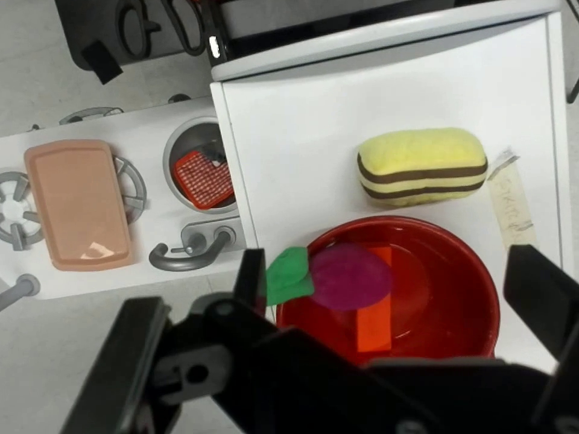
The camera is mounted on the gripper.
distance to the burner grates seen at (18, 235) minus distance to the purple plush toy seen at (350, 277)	49.4 cm
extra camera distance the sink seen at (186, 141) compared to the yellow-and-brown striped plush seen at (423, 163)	46.2 cm
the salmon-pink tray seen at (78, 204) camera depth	75.7 cm
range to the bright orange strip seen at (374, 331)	35.0 cm
